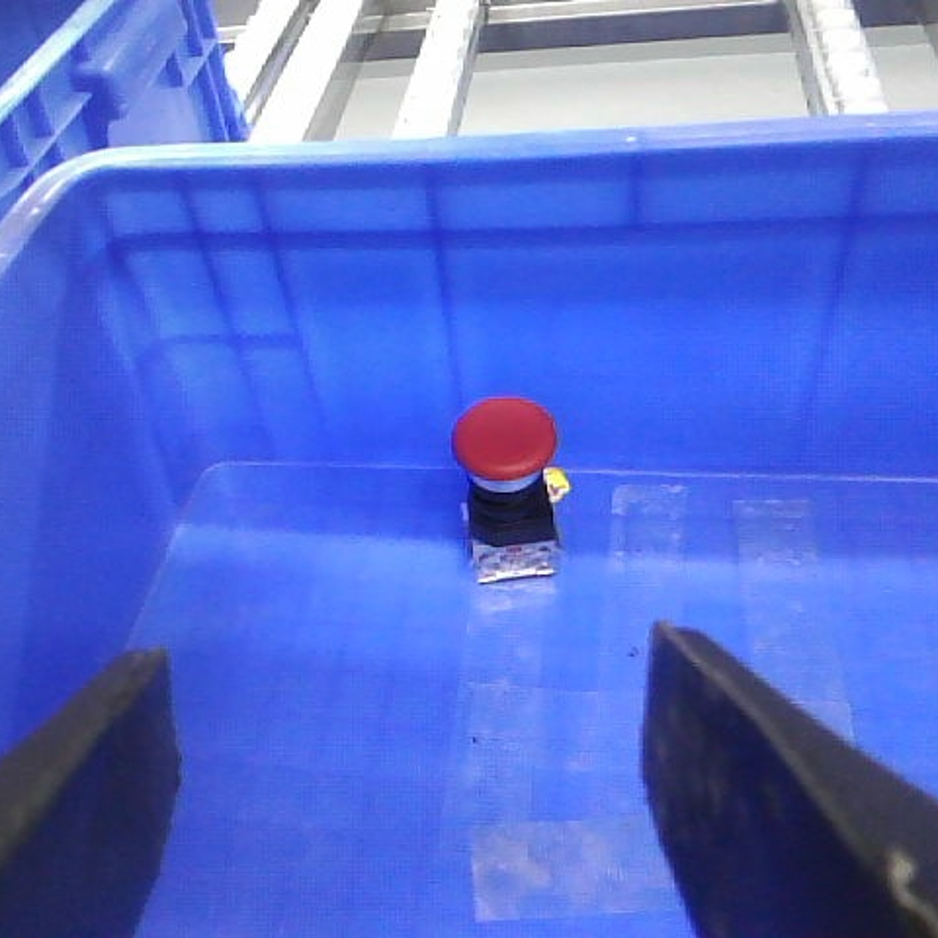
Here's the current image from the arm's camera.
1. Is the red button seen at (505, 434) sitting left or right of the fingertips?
right
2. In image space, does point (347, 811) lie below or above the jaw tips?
below
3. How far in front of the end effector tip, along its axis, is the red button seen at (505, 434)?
22.1 centimetres
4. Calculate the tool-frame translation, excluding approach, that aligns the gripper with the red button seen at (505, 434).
right: 3.9 centimetres; down: 4.4 centimetres
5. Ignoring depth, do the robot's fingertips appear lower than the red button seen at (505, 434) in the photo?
yes
